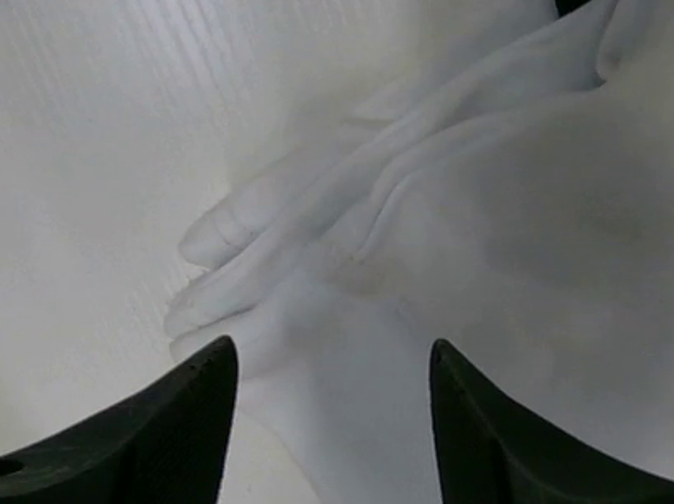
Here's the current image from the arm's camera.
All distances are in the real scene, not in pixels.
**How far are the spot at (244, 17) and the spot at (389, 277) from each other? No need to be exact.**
9 cm.

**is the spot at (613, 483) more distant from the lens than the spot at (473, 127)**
No.

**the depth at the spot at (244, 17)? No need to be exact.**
19 cm.

